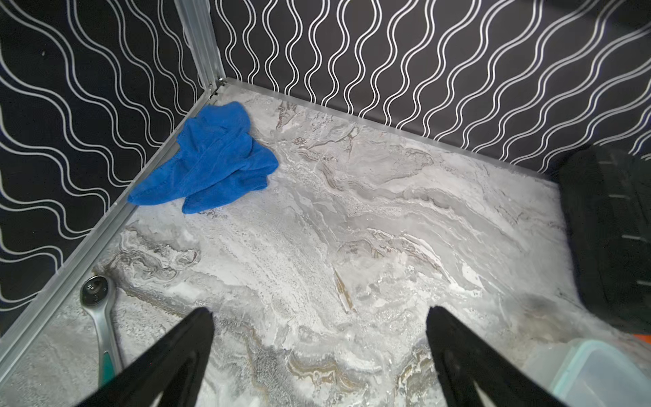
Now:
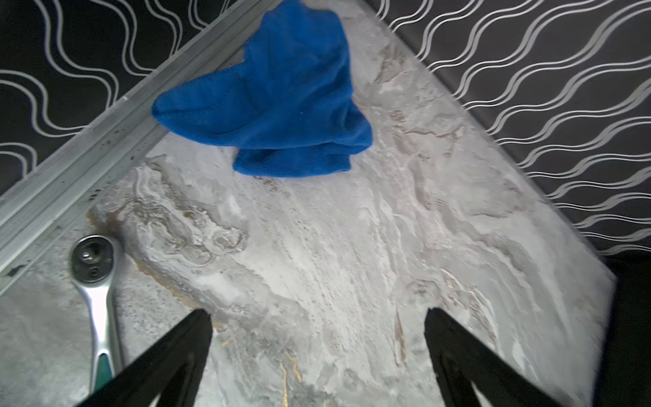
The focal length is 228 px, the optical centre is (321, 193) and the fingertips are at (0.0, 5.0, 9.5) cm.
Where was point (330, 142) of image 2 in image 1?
[237, 170]
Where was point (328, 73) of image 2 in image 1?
[229, 133]
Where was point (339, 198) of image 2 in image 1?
[265, 206]
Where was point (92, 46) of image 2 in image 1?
[88, 176]
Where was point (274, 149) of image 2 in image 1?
[204, 189]
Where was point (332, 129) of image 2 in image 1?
[235, 161]
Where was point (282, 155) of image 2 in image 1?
[212, 191]
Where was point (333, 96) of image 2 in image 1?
[233, 143]
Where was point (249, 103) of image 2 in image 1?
[184, 169]
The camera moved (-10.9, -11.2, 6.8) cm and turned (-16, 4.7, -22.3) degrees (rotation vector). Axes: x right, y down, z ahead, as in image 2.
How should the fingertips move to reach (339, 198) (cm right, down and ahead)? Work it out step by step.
Match in image 1: (265, 206)
Lens distortion: small
With the camera's turn undone = (265, 206) rotated by (16, -4.7, 22.3) degrees = (255, 115)
Shift in x = 255 - 339 = -84 px
Pixels from centre = 255 - 321 = -66 px
Depth = (focal length · move right - pixels from centre · move ahead) / shift = (228 · (-10.9) - (-66) · 6.8) / (-84) = (-2485.2 - (-448.8)) / (-84) = -2036.4 / (-84) = 24.2 cm
Right of the camera = (x - centre x) · depth / focal length = (339 - 321) · 24.2 / 228 = 1.9 cm
Down from the camera = (y - centre y) · depth / focal length = (198 - 193) · 24.2 / 228 = 0.5 cm
From the fingertips = (right, down, depth) - fingertips = (1.9, 0.5, 24.2) - (0.0, 5.0, 9.5) = (1.9, -4.5, 14.7) cm
Between the fingers? no
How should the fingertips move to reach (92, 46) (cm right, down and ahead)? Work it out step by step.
Match in image 1: (88, 176)
Lens distortion: small, but non-square pixels can throw off triangulation
Depth ≈ 16.0 cm
Right of the camera ≈ -16.2 cm
Down from the camera ≈ -9.7 cm
From the fingertips = (right, down, depth) - fingertips = (-16.2, -9.7, 16.0) - (0.0, 5.0, 9.5) = (-16.2, -14.7, 6.5) cm
Between the fingers? no
